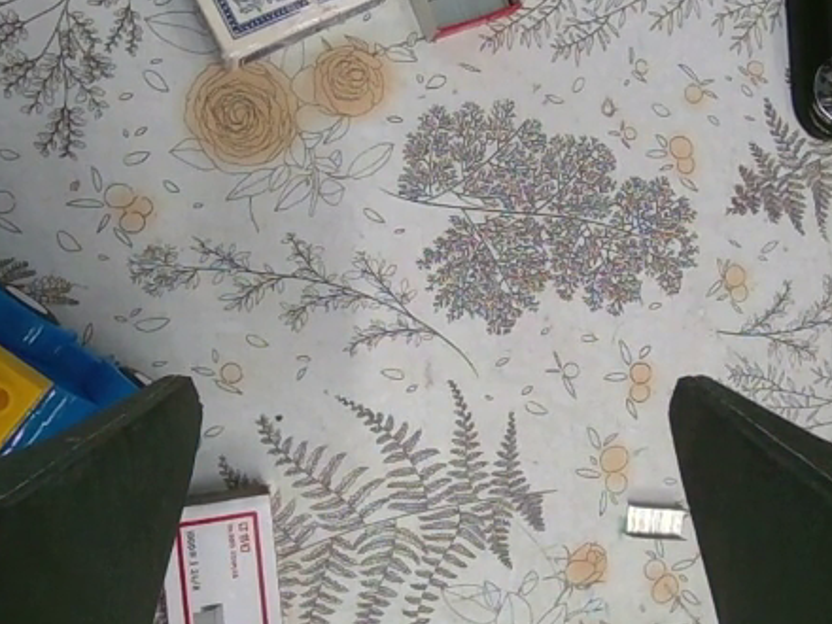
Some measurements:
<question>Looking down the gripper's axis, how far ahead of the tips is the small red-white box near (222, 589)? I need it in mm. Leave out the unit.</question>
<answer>14</answer>
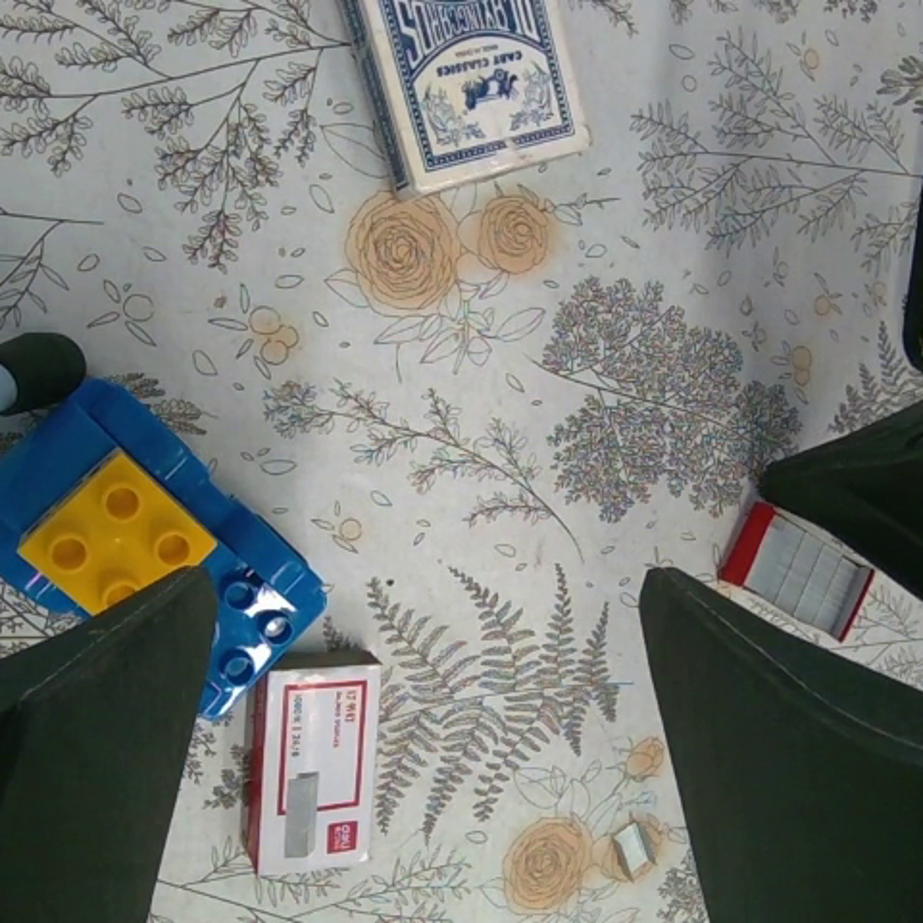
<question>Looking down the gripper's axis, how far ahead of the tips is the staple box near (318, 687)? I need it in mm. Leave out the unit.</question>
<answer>32</answer>
